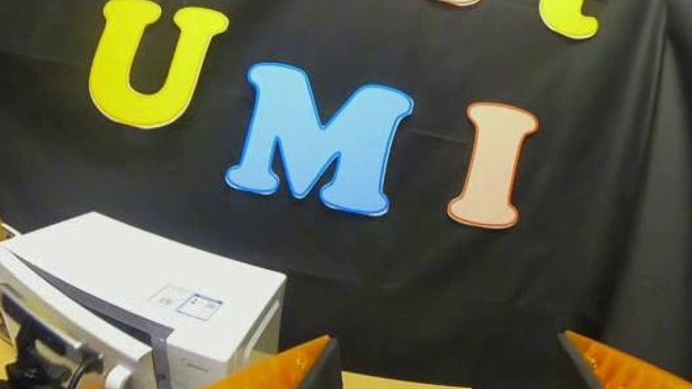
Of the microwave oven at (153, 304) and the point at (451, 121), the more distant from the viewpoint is the point at (451, 121).
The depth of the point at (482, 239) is 33.8 in.
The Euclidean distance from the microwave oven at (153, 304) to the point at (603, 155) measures 36.8 in.
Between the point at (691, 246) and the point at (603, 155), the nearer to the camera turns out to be the point at (691, 246).
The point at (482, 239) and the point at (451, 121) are 11.6 in apart.
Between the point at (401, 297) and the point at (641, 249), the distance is 20.6 in.
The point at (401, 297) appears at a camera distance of 34.7 in.
